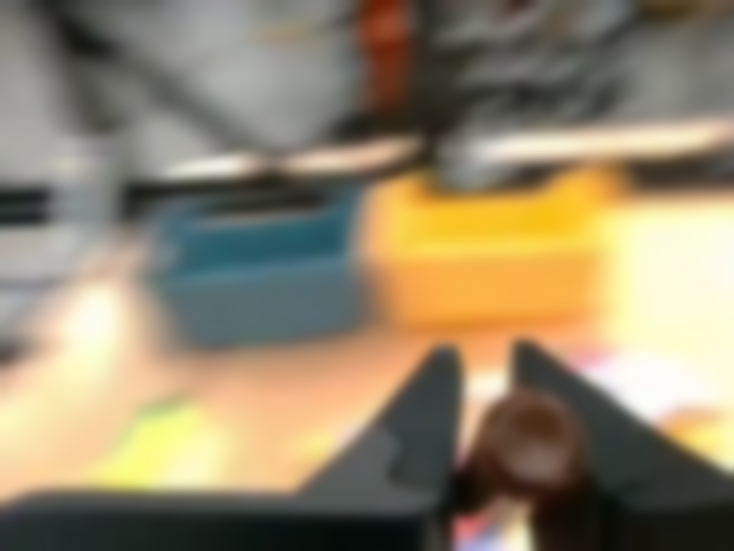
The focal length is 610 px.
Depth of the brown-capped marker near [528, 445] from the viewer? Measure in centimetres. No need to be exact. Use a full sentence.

From the viewpoint of this photo, the brown-capped marker near [528, 445] is 7 centimeters away.

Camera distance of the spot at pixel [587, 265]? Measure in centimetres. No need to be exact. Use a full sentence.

The camera sees the spot at pixel [587, 265] at a depth of 45 centimeters.

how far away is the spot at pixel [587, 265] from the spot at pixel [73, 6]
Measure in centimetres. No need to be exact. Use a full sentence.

From the spot at pixel [73, 6] to the spot at pixel [587, 265] it is 54 centimeters.

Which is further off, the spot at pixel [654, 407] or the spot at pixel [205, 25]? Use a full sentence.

Comparing the spot at pixel [654, 407] with the spot at pixel [205, 25], the object at greater depth is the spot at pixel [205, 25].

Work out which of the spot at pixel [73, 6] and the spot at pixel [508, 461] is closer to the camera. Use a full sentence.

Of the two, the spot at pixel [73, 6] and the spot at pixel [508, 461], the one nearest the camera is the spot at pixel [508, 461].

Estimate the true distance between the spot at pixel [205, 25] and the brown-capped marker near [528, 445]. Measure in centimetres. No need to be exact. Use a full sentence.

Measured point to point, the spot at pixel [205, 25] and the brown-capped marker near [528, 445] are 533 centimeters apart.

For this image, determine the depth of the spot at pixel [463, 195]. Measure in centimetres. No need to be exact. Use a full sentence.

Looking through the camera, the spot at pixel [463, 195] is about 61 centimeters away.

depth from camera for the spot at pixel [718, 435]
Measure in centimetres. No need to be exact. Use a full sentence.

The scene depth at the spot at pixel [718, 435] is 38 centimeters.

